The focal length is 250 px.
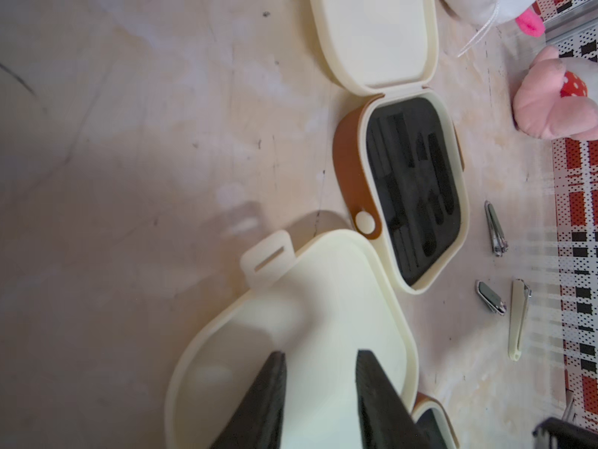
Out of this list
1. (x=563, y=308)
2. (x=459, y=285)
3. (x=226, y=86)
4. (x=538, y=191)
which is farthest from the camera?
(x=563, y=308)

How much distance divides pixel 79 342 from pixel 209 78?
88mm

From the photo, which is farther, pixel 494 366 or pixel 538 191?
pixel 538 191

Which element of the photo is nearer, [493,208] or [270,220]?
[270,220]

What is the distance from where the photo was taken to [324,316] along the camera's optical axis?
0.402 ft

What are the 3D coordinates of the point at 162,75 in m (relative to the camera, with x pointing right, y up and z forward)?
(-0.045, 0.046, 0.087)

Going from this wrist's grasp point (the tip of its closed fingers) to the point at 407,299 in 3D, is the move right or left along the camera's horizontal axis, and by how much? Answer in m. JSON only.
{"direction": "right", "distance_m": 0.065}

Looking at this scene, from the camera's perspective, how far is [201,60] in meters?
0.094

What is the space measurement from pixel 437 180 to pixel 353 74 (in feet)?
0.317

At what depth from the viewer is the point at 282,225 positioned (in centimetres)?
11.1

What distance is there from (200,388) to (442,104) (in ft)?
0.648

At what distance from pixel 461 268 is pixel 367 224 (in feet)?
0.474

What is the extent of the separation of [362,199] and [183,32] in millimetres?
93

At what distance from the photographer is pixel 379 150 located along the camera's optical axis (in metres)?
0.132

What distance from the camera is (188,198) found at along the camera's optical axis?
0.091 meters

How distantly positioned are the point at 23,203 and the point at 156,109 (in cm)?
4.1

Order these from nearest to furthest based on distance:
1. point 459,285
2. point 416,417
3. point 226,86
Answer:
point 226,86, point 416,417, point 459,285

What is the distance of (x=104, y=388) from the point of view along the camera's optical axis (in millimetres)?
78

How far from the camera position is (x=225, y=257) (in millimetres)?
97

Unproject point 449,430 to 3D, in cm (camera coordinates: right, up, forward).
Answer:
(10.0, -12.8, 16.1)

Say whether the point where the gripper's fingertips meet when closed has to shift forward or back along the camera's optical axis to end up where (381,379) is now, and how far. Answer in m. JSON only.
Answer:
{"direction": "back", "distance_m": 0.020}

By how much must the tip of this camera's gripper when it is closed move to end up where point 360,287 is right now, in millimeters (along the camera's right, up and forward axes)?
(26, 17, 41)

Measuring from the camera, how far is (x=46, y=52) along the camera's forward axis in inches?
2.85

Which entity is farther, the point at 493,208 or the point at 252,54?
the point at 493,208

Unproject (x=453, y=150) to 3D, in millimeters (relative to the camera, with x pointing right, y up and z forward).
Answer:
(112, 50, 173)

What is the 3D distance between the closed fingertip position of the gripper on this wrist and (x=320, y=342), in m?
0.026

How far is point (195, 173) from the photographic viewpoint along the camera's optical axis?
0.092m
